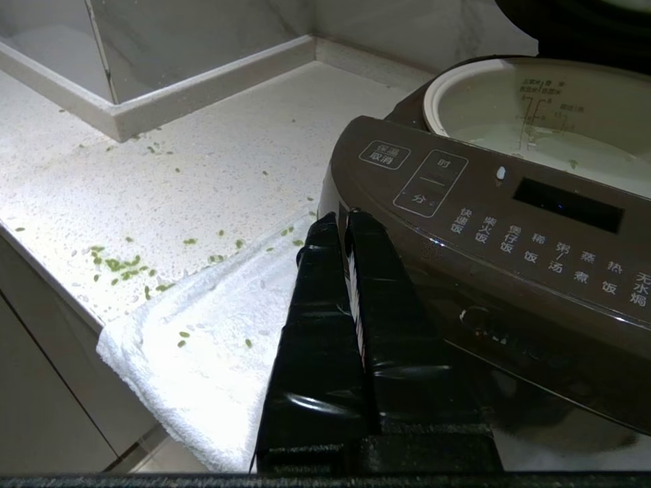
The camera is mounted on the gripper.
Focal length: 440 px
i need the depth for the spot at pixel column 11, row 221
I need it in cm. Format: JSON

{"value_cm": 45.0}

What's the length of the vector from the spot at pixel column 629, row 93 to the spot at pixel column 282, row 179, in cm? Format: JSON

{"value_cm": 35.0}

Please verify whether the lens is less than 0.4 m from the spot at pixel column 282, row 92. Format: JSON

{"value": false}

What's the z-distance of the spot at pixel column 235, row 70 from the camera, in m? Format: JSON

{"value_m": 0.673}

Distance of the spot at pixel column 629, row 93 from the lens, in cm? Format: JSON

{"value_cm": 37.3}

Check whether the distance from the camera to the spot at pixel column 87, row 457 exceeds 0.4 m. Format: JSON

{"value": true}

